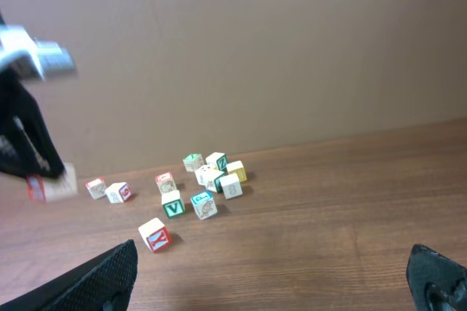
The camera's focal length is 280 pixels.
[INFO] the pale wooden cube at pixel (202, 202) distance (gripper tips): 35.4 cm
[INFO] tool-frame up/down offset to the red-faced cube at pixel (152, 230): down by 18.1 cm
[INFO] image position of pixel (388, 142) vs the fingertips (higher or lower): higher
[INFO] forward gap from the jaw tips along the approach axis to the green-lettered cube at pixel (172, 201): 30.8 cm
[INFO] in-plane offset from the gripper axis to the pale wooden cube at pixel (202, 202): left by 10.9 cm, down by 17.4 cm
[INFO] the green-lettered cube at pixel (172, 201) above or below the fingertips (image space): above
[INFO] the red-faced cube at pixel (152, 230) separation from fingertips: 33.8 cm
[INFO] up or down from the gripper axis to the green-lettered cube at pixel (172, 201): down
